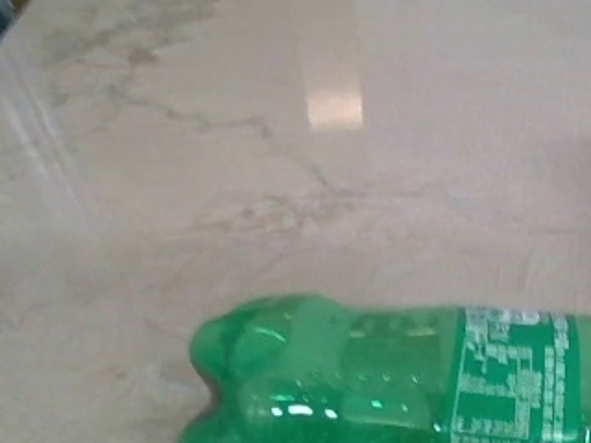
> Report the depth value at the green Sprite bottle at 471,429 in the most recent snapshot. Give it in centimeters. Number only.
15.7
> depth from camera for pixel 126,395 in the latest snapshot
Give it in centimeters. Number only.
24.9
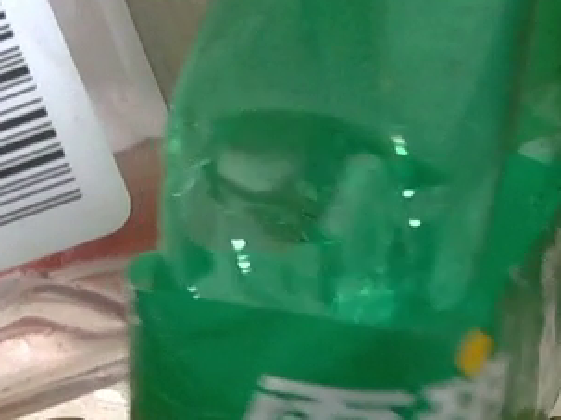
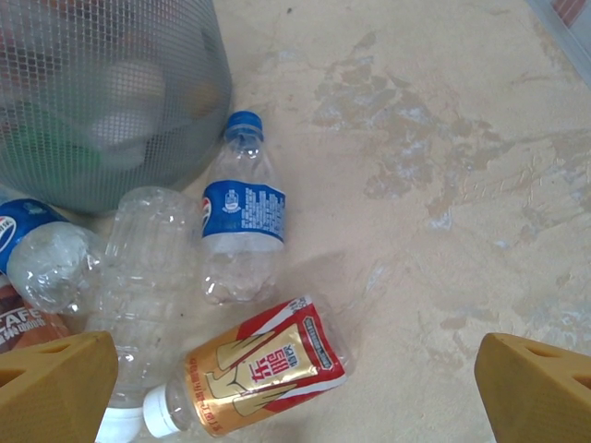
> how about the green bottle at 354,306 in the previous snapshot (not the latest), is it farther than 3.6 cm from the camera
Yes.
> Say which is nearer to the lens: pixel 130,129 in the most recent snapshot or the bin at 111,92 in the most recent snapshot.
bin at 111,92 in the most recent snapshot
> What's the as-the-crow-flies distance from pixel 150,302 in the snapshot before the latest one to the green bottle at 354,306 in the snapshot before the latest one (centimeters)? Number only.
1.8
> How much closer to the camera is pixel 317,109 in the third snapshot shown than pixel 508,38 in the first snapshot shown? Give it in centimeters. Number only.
5.0
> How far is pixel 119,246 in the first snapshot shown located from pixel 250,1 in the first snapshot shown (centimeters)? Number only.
20.7
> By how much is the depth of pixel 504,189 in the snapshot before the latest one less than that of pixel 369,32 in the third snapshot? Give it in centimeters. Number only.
29.3
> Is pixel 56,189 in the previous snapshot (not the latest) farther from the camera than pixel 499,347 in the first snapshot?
No.
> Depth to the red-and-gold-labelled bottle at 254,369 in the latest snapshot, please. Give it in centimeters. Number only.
21.2
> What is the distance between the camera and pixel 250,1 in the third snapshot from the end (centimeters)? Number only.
44.8
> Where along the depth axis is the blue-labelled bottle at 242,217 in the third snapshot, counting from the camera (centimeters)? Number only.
25.5
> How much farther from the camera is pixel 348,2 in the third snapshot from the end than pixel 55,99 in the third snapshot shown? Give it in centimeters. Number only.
26.7
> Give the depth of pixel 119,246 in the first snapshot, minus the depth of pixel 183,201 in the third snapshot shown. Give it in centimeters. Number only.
4.2
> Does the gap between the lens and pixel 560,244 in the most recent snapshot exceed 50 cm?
No.
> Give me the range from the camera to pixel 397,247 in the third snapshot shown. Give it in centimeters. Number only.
28.8
